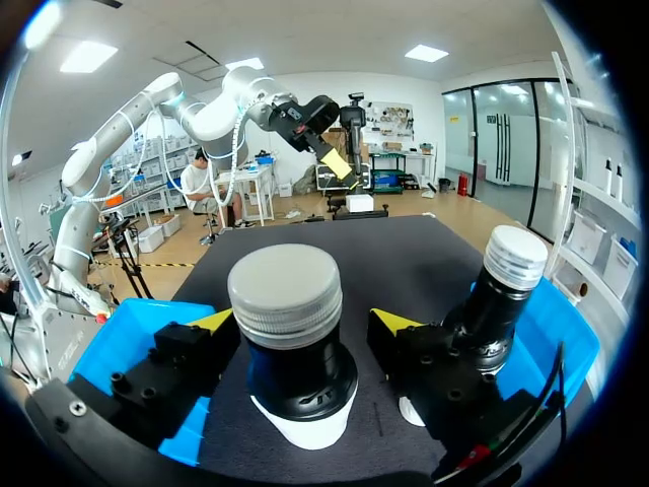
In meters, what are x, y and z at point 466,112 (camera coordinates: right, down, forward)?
(3.044, -2.469, 2.858)

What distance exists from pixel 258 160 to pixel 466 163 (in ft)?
13.053

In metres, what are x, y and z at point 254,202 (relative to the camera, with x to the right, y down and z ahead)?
(-0.892, -0.531, 3.168)

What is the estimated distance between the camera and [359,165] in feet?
7.729

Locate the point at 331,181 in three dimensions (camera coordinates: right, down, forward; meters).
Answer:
(0.304, -0.920, 3.433)

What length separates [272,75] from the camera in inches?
129.06

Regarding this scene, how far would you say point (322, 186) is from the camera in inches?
138.28

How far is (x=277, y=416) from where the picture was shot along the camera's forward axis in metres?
0.074

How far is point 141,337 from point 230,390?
0.180 meters

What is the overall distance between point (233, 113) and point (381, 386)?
1.644 ft

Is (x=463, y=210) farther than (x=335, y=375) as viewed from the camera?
Yes

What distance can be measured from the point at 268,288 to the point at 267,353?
0.99 inches

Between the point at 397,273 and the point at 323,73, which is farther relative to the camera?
the point at 323,73

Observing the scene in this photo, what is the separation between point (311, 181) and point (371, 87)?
2344mm

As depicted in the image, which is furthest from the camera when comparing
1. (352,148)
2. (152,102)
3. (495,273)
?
(352,148)

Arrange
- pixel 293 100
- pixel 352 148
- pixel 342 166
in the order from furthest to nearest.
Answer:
pixel 352 148
pixel 293 100
pixel 342 166

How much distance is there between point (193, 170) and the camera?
2.084 meters

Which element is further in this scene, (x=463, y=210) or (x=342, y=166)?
(x=463, y=210)

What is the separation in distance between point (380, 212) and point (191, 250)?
89.22 inches

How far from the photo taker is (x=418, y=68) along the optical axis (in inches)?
108.80

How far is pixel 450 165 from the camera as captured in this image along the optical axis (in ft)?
12.788

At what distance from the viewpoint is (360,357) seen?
232 mm

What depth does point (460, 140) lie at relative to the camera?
3.326 meters
